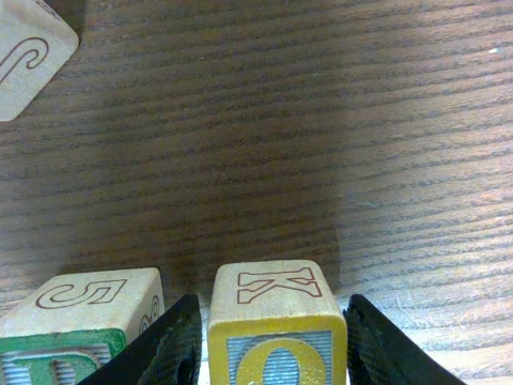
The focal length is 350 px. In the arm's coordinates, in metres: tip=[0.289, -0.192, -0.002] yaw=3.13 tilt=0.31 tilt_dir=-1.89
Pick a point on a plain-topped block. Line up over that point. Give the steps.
Plain-topped block: at (0, 42)
Going straight down, the gripper lands at: (266, 315)
Error right in the picture ≈ -0.052 m
Error up in the picture ≈ 0.064 m
Picture right, in the arm's axes = (cos(yaw), sin(yaw)) = (cos(3.13), sin(3.13)) = (-1.000, 0.012)
Picture up, in the arm's axes = (-sin(yaw), cos(yaw)) = (-0.012, -1.000)
Move = error right · picture right + error up · picture up = -0.052 · (-1.000, 0.012) + 0.064 · (-0.012, -1.000) = (0.051, -0.065) m
New position = tip + move = (0.289, -0.192) + (0.051, -0.065) = (0.340, -0.257) m
Distance to move = √(0.051² + (-0.065)²) = 0.083 m
Lined up to begin with (within 0.02 m)? 0.083 ≥ 0.02, so no
